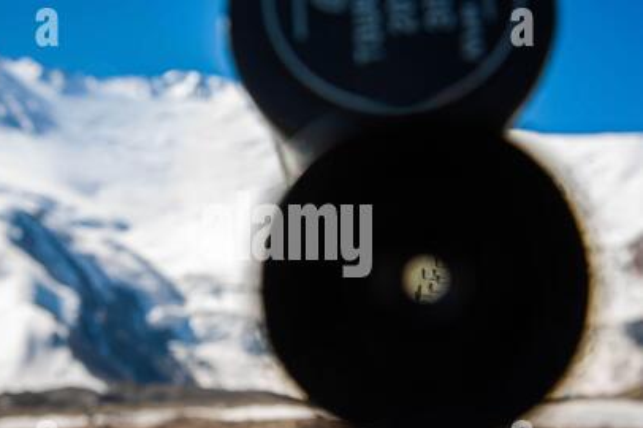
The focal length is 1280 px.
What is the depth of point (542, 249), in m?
0.223
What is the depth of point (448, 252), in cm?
23.7
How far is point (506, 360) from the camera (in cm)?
22.8
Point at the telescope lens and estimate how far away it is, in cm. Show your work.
Location: (431, 286)
Edges: (314, 400), (545, 175)
Size in pixels = √((545 - 314)² + (400 - 175)²) = 322 px
True size ≈ 5.7 cm
Distance from the camera = focal length × true size / size in pixels = 1280 × 5.7 / 322 = 22.7 cm
